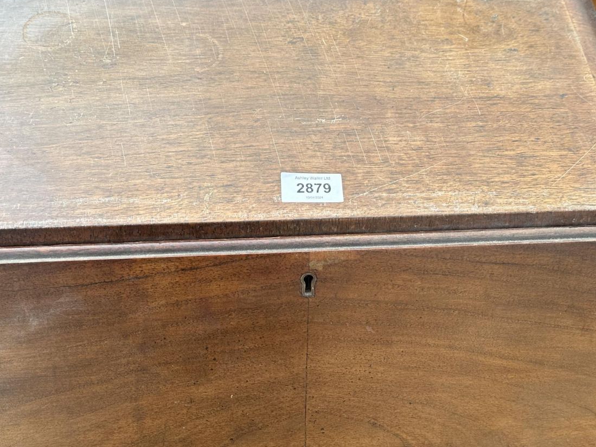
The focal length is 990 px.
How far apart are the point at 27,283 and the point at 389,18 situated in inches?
16.5

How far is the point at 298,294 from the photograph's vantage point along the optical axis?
0.79m

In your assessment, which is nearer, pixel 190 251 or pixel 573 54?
pixel 190 251

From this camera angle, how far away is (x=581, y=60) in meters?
0.91

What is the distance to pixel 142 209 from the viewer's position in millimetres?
759

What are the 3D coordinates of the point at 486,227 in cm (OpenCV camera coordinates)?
(15, 0, 79)

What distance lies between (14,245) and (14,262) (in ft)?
0.05

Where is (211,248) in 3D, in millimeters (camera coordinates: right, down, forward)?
(-66, 19, 761)

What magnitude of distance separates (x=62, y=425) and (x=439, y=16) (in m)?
0.51

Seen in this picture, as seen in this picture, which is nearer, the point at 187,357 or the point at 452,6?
the point at 187,357

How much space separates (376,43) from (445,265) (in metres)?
0.24

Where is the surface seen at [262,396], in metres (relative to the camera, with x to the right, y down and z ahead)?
(-0.03, 0.15, 0.84)

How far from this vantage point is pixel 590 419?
2.92 feet

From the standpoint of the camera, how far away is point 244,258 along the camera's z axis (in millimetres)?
762

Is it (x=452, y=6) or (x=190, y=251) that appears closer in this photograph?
(x=190, y=251)

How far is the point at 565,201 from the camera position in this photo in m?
0.79

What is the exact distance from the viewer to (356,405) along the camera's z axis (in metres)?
0.86

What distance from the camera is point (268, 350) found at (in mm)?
816

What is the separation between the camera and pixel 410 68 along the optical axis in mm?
893

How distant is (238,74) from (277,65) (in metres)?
0.04

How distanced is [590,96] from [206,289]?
38cm
